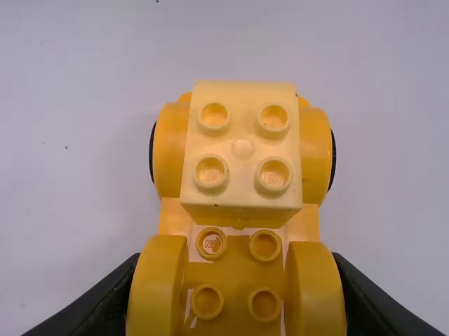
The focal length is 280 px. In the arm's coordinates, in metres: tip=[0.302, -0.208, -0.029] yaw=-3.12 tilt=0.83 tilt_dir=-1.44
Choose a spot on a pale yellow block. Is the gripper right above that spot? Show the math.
Pale yellow block: pixel (242, 147)
Going straight down, the gripper lands at: (231, 269)
Offset right in the image ≈ 0.007 m
Offset up in the image ≈ 0.030 m
Image right, in the arm's axes = (cos(yaw), sin(yaw)) = (cos(-3.12), sin(-3.12)) = (-1.000, -0.022)
Image up, in the arm's axes = (-sin(yaw), cos(yaw)) = (0.022, -1.000)
Move = offset right × image right + offset up × image up = 0.007 × (-1.000, -0.022) + 0.030 × (0.022, -1.000) = (-0.006, -0.030) m
Goal = tip + move = (0.302, -0.208) + (-0.006, -0.030) = (0.296, -0.238) m
Length of the move = √((-0.006)² + (-0.030)²) = 0.031 m
Lined up (within 0.02 m)? 0.031 ≥ 0.02, so no
